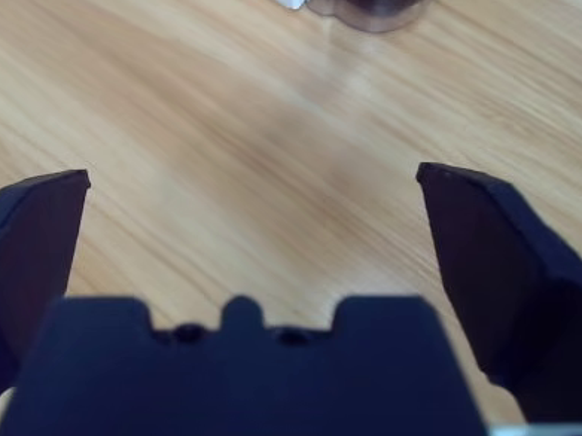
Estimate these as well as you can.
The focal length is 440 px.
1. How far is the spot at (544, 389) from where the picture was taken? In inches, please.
3.3 inches
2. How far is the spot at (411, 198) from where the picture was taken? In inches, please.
10.6 inches
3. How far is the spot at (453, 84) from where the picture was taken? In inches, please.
10.7 inches
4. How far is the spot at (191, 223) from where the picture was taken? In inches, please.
10.7 inches
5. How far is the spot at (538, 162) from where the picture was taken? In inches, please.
10.5 inches
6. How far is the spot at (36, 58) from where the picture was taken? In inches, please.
11.2 inches
